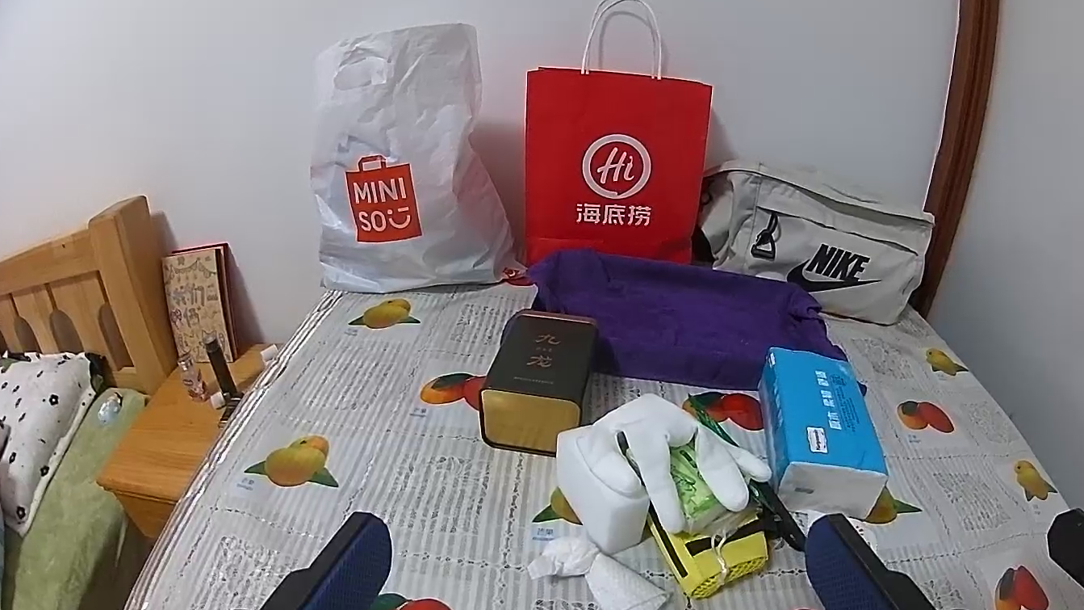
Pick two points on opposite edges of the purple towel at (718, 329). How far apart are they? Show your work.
Real span: about 34.1 cm
Opposite edges: (537, 302), (839, 348)
Span in the image = sqrt((839 - 537)^2 + (348 - 302)^2) = 305 px
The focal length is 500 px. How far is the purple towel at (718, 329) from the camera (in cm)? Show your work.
Depth = focal length * real span / span in the image = 500 * 34.1 / 305 = 55.9 cm
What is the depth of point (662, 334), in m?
0.55
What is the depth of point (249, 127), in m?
0.57
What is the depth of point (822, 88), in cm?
62.9
